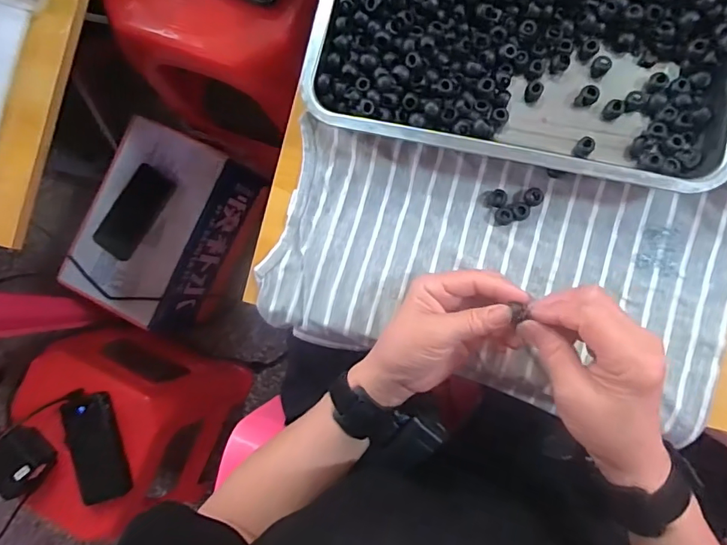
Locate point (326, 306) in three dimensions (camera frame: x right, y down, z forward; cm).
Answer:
(-3.4, 3.1, 43.4)

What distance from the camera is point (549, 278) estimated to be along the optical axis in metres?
0.408

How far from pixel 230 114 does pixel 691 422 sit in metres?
0.869

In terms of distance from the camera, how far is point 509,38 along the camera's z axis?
1.323 ft

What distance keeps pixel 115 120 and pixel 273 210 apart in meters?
0.583

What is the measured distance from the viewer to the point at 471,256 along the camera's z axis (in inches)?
16.41

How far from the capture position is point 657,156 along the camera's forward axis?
0.387 m

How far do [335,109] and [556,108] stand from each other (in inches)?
7.54

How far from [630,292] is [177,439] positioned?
88.2 cm

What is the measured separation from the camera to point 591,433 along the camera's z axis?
30.8 centimetres

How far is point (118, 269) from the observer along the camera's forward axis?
844 millimetres

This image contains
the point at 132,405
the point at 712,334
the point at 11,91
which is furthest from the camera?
the point at 132,405

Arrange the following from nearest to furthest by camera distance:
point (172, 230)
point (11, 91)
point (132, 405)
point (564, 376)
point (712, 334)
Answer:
point (564, 376)
point (712, 334)
point (11, 91)
point (132, 405)
point (172, 230)

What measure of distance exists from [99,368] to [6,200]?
1.015 feet

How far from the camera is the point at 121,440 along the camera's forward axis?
2.380 feet

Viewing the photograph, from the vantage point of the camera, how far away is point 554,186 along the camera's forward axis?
40.9 centimetres

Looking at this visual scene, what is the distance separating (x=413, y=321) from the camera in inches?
14.58

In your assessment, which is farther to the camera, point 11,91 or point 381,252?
point 11,91

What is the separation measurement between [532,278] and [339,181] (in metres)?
0.191

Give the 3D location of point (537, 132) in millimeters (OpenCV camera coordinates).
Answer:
(151, -122, 412)

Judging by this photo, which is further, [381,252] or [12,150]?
[12,150]

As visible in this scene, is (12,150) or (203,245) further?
(203,245)

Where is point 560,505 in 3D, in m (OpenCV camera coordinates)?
(0.174, 0.206, 0.426)
